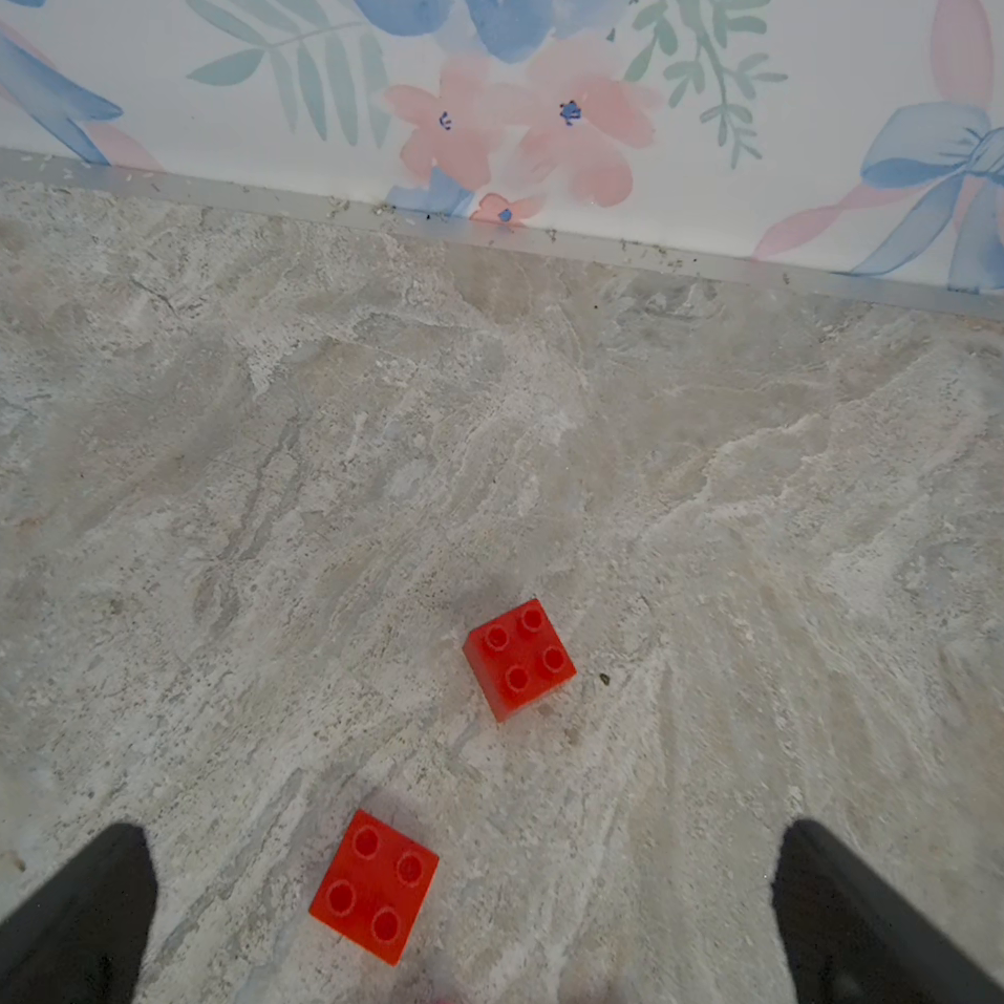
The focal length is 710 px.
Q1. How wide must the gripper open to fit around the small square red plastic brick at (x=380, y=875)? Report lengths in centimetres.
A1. 3.1

